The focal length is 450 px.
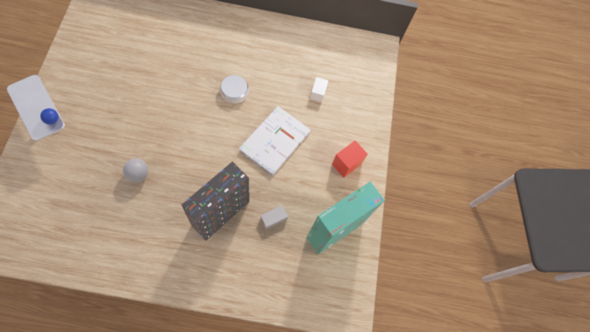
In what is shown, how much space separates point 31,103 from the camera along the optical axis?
119.8cm

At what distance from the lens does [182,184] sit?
4.168 ft

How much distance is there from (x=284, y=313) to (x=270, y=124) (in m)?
0.538

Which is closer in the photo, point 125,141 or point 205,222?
point 205,222

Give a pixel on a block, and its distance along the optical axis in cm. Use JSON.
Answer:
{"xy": [349, 159], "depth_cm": 126.2}

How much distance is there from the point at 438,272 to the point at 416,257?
0.126 m

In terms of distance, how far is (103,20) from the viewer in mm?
1445

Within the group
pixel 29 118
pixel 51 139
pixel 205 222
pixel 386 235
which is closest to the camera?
pixel 205 222

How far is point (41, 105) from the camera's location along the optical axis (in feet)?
3.933

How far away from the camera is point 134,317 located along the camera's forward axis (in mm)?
2004

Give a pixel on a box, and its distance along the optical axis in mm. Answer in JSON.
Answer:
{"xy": [218, 201], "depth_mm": 1055}

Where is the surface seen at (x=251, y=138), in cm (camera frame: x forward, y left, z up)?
(132.3, 12.9, 8.0)

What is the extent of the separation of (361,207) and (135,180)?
2.010 ft

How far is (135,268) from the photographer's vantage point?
46.27 inches

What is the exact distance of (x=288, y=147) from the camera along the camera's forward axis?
4.342 ft

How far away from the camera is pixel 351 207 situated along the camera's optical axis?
104.8 cm

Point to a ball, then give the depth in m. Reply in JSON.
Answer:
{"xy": [135, 170], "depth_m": 1.206}

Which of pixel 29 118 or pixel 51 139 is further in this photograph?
pixel 51 139

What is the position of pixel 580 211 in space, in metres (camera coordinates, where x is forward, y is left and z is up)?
(1.888, -1.196, -0.192)

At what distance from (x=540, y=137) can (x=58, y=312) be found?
2.621 meters
